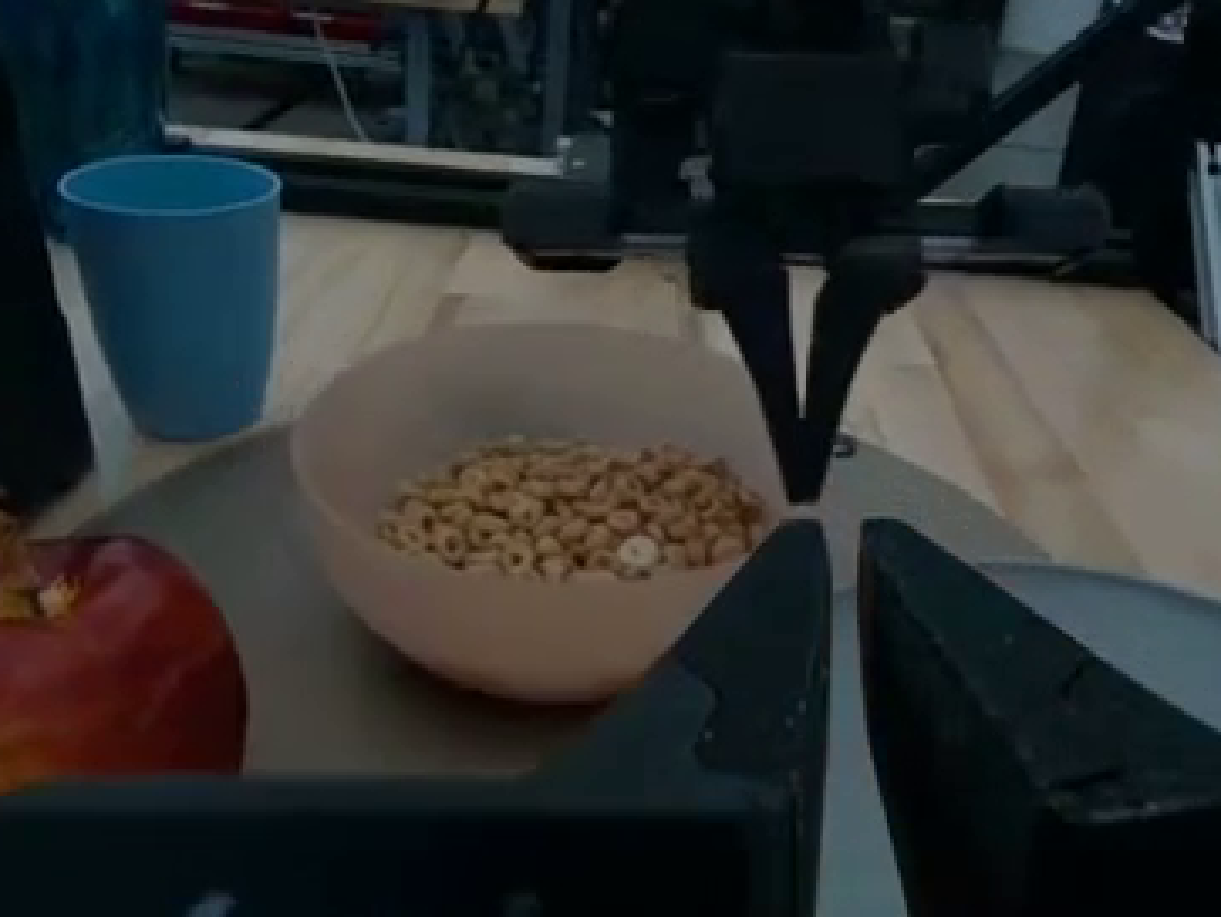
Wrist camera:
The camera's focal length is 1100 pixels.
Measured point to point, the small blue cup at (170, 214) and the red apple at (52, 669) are 0.23 m apart.
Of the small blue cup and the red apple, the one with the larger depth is the small blue cup.
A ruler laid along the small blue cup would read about 0.12 m.
